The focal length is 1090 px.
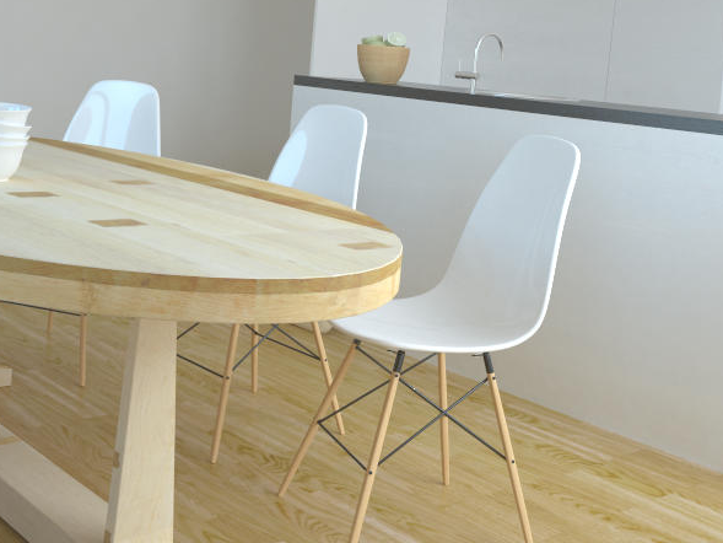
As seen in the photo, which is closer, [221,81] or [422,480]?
[422,480]

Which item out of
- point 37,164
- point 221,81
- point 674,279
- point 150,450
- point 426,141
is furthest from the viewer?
point 221,81

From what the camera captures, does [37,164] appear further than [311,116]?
No

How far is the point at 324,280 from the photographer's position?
1.60 metres

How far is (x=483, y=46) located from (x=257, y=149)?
1.83m

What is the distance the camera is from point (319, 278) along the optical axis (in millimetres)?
1590

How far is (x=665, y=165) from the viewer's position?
10.3ft

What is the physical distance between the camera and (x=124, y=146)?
3.61 m

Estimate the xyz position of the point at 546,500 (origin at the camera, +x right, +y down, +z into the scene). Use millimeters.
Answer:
(451, 556, 2784)

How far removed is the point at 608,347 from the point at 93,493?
167 centimetres

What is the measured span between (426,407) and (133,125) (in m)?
1.33

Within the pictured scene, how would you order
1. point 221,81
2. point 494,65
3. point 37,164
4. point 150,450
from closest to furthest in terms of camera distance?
point 150,450 < point 37,164 < point 494,65 < point 221,81

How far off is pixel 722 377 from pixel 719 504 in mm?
363

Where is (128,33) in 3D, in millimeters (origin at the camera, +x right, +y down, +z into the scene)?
(-1372, -1393, 6223)

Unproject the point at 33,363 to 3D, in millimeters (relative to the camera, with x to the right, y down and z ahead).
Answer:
(-1040, 290, 3438)

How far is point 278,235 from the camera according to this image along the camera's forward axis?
6.23 ft

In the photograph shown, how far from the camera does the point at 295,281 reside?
1567 mm

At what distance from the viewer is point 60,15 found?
5907mm

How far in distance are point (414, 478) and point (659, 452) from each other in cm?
81

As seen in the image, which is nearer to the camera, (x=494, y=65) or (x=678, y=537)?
(x=678, y=537)

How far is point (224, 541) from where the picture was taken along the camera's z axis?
2.38m

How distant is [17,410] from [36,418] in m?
0.08

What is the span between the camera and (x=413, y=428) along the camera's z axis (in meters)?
3.20
